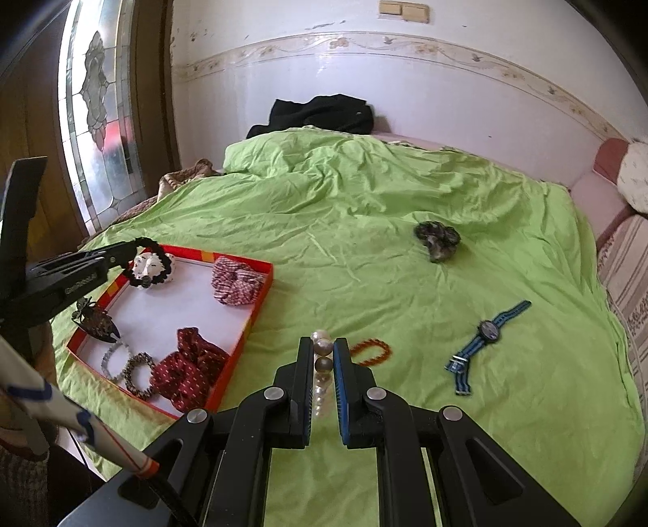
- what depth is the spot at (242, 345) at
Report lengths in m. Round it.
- 0.29m.
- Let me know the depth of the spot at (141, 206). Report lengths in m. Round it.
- Estimated at 0.63m.
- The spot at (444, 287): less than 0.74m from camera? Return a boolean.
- True
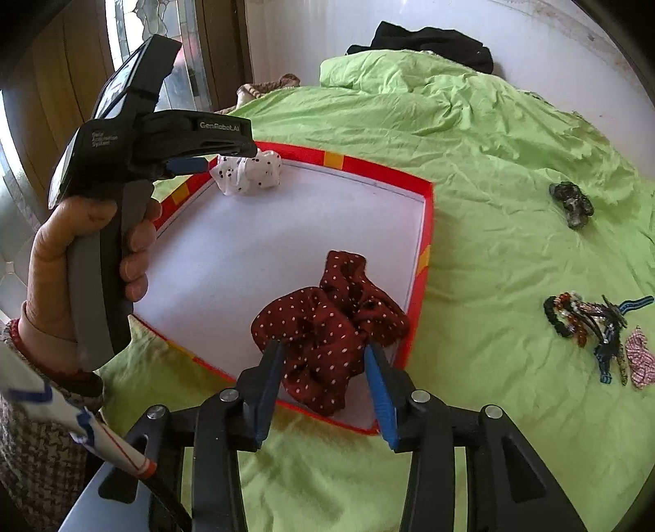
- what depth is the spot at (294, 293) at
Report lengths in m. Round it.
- 0.16m.
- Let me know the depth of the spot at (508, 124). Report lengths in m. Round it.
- Estimated at 0.33m.
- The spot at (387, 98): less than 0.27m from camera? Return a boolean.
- False
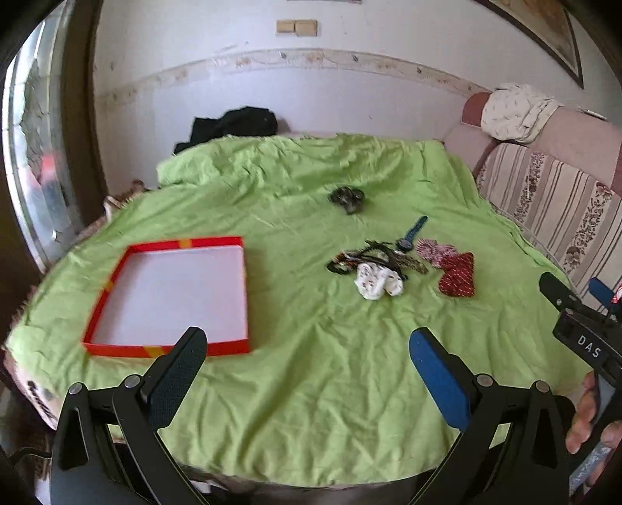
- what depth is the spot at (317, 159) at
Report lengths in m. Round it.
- 0.70m.
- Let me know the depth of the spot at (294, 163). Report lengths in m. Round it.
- Estimated at 0.71m.
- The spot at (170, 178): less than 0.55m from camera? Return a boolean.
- False
